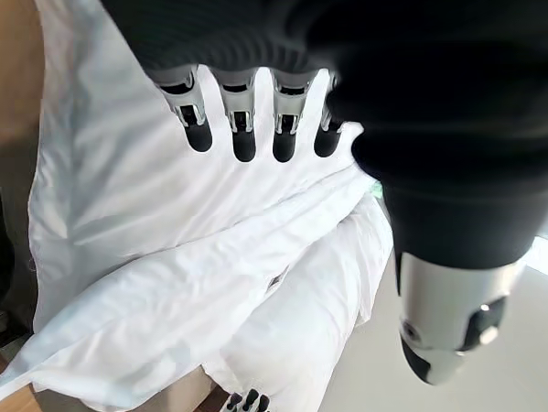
Question: How far does point (177, 54) lie from the point of view of this shot, in inches? Just the number.
Answer: 3.0

Question: What's the distance from my viewpoint to point (509, 336), in inches? Just the number.
Answer: 36.4

Question: What's the camera's distance to point (123, 122), in inches? Just the number.
Answer: 10.1

Question: Give me the direct distance from point (123, 122) to point (188, 16). Answer in inches. Just the number.
Answer: 8.9

Question: Now find how far point (334, 132) is from point (159, 209). Answer in inches. Just the number.
Answer: 8.9

Question: Distance from camera: which is greater, point (402, 246) or point (334, 132)?
Answer: point (334, 132)

Question: Which is nearest the camera out of point (159, 209) and point (188, 16)?
Answer: point (188, 16)

